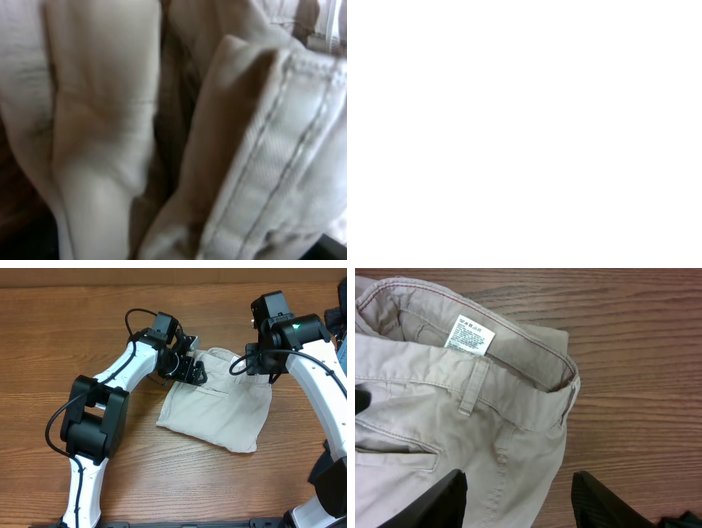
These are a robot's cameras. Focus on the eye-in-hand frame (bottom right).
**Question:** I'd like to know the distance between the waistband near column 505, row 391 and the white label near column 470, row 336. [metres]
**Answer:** ~0.065 m

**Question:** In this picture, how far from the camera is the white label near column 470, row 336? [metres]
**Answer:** ~0.232 m

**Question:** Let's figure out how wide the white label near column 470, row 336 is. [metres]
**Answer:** ~0.039 m

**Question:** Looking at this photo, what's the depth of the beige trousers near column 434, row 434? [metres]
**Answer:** ~0.222 m

